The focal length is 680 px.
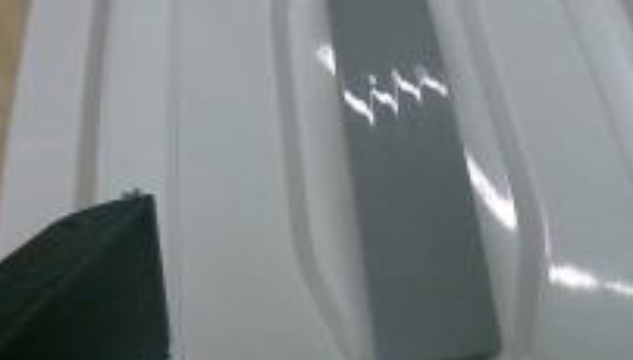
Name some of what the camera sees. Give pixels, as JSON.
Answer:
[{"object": "grey handle", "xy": [408, 154]}, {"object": "lid", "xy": [233, 114]}]

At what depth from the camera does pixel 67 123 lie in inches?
6.87

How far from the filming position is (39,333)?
2.60 inches

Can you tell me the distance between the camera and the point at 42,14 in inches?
7.46

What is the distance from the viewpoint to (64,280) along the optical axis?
70mm

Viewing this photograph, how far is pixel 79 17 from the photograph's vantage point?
0.191 m

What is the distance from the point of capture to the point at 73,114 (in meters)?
0.176

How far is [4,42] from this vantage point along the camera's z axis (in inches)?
14.11
